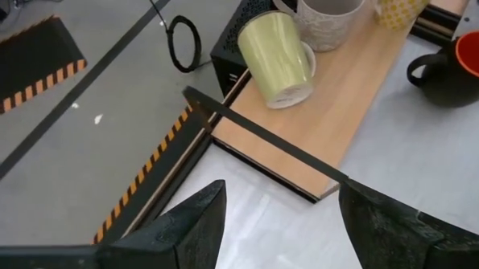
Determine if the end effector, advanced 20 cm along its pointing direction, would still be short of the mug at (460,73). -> yes
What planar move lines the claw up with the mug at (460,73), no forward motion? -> right 29.1 cm; up 2.7 cm
